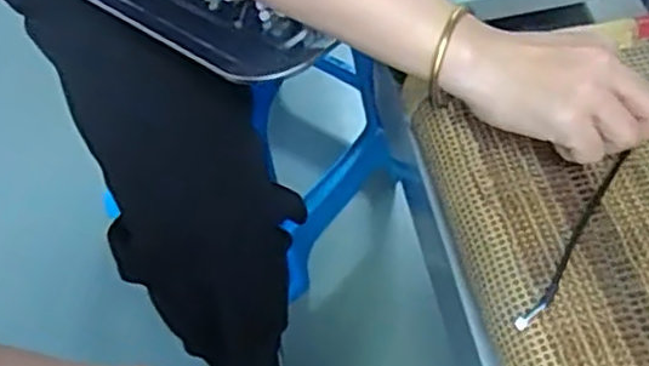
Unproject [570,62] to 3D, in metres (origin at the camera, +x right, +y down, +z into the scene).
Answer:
(0.147, -0.072, 0.462)

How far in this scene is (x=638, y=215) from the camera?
0.485 meters

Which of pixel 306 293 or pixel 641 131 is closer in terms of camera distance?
pixel 641 131

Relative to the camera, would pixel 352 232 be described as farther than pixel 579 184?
Yes

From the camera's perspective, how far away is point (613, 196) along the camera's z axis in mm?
495

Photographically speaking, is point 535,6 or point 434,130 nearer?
point 434,130

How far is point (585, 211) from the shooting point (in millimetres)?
491

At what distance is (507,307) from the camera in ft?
1.526

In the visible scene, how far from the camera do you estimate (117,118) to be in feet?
2.172

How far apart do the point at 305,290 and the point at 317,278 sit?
2.4 centimetres

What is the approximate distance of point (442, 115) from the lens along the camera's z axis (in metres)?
0.545

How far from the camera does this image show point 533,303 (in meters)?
0.457

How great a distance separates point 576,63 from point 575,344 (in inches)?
6.51

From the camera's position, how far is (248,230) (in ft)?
2.139

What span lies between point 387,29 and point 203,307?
0.274 m

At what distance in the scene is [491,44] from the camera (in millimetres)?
476

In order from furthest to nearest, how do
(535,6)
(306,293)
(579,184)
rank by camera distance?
(306,293) > (535,6) > (579,184)

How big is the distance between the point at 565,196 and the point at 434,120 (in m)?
0.107

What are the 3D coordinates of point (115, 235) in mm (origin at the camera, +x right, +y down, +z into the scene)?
(-165, 42, 644)

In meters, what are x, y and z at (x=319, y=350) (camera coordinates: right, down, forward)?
(-0.006, 0.234, 1.098)

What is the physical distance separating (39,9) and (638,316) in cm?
54.9

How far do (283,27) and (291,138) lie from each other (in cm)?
72.0

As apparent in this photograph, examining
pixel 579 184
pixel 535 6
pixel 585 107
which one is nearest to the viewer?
pixel 585 107
